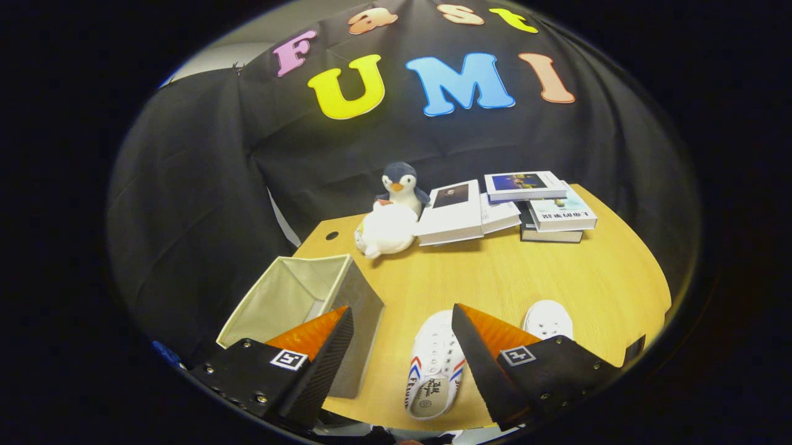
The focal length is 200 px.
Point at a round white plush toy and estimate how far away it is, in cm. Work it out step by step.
Position in the image: (386, 229)
Edges: (357, 227), (414, 235)
Apparent size = √((414 − 357)² + (235 − 227)²) = 58 px
Physical size ≈ 15.9 cm
Distance from the camera = focal length × physical size ÷ apparent size = 200 × 15.9 ÷ 58 = 54.8 cm
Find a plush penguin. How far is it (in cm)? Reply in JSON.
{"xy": [400, 177], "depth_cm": 56.3}
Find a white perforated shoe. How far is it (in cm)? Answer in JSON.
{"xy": [548, 322], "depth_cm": 21.0}
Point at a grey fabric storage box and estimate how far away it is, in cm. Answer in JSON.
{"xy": [304, 288], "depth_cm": 43.3}
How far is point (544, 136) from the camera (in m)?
0.556
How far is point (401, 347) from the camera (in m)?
0.308
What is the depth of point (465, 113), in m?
0.600
